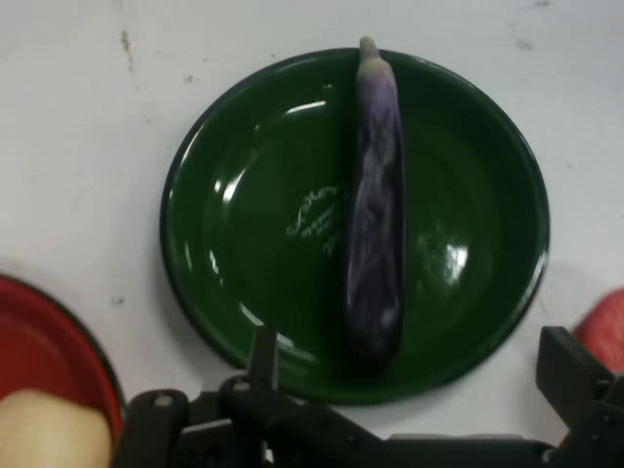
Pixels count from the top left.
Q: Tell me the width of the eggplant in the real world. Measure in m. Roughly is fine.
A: 0.03 metres.
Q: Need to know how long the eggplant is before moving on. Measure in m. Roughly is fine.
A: 0.19 metres.
